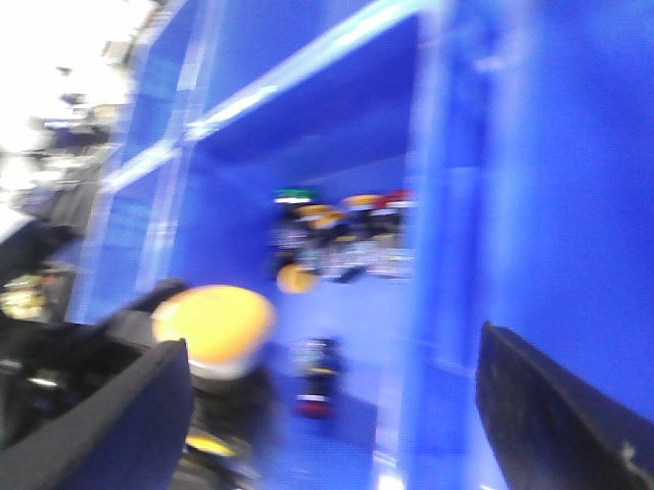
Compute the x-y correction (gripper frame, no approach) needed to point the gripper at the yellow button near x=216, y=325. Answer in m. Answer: left: 0.046, down: 0.032
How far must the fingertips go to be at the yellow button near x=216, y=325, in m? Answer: 0.092
